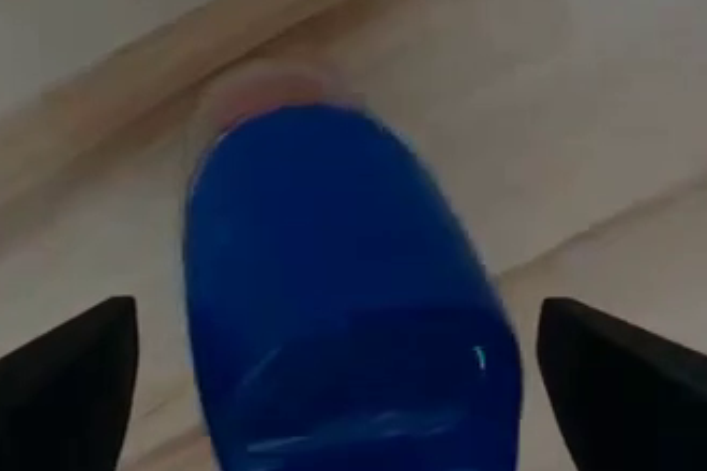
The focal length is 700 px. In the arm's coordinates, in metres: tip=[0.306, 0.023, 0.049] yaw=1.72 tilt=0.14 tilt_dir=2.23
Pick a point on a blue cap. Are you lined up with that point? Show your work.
Blue cap: at (342, 353)
Where the gripper would land: (348, 333)
Error right in the picture ~ -0.007 m
Error up in the picture ~ 0.012 m (measured in the arm's xy plane; from this camera angle, the point appears below the landing spot)
Picture right, in the arm's axes = (cos(yaw), sin(yaw)) = (cos(1.72), sin(1.72)) = (-0.149, 0.989)
Picture up, in the arm's axes = (-sin(yaw), cos(yaw)) = (-0.989, -0.149)
Move = error right * picture right + error up * picture up = -0.007 * (-0.149, 0.989) + 0.012 * (-0.989, -0.149) = (-0.011, -0.009) m
Target = tip + move = (0.306, 0.023) + (-0.011, -0.009) = (0.295, 0.014) m
Length of the move = sqrt((-0.011)**2 + (-0.009)**2) = 0.014 m
Lined up (within 0.02 m)? 0.014 < 0.02, so yes
